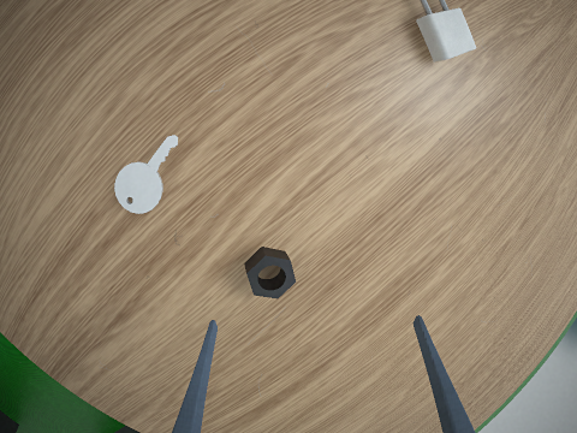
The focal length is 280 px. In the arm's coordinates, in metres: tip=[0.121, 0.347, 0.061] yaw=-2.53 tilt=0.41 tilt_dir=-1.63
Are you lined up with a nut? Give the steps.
Nut: at (274, 283)
Where the gripper would land: (293, 280)
Error right in the image ≈ -0.010 m
Error up in the image ≈ -0.004 m
Image right, in the arm's axes = (cos(yaw), sin(yaw)) = (cos(-2.53), sin(-2.53)) = (-0.819, -0.574)
Image up, in the arm's axes = (-sin(yaw), cos(yaw)) = (0.574, -0.819)
Move = error right × image right + error up × image up = -0.010 × (-0.819, -0.574) + (-0.004) × (0.574, -0.819) = (0.006, 0.009) m
Goal = tip + move = (0.121, 0.347) + (0.006, 0.009) = (0.127, 0.356) m
Distance to move = √(0.006² + 0.009²) = 0.011 m
Lined up (within 0.02 m)? 0.011 < 0.02, so yes
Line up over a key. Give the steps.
Key: at (143, 181)
Where the gripper would land: (293, 280)
Error right in the image ≈ -0.078 m
Error up in the image ≈ 0.061 m
Image right, in the arm's axes = (cos(yaw), sin(yaw)) = (cos(-2.53), sin(-2.53)) = (-0.819, -0.574)
Image up, in the arm's axes = (-sin(yaw), cos(yaw)) = (0.574, -0.819)
Move = error right × image right + error up × image up = -0.078 × (-0.819, -0.574) + 0.061 × (0.574, -0.819) = (0.099, -0.005) m
Goal = tip + move = (0.121, 0.347) + (0.099, -0.005) = (0.220, 0.342) m
Distance to move = √(0.099² + (-0.005)²) = 0.099 m
Already lined up (within 0.02 m)? 0.099 ≥ 0.02, so no
